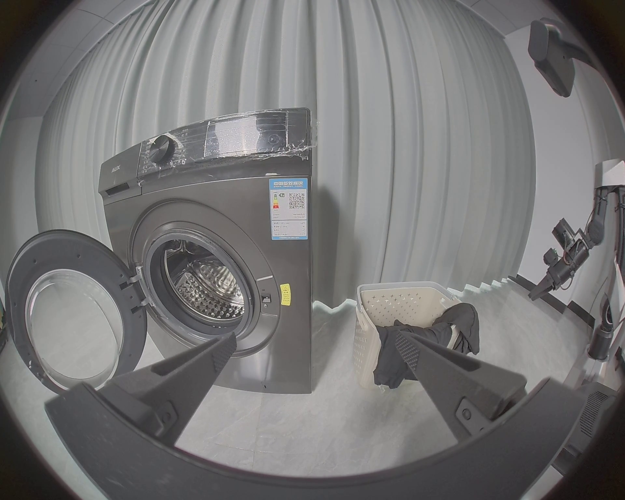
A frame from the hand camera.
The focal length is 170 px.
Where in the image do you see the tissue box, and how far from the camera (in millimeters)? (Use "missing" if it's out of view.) missing
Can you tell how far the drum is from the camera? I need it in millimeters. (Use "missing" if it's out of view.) 624 millimeters
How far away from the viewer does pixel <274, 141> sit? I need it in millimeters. 249 millimeters
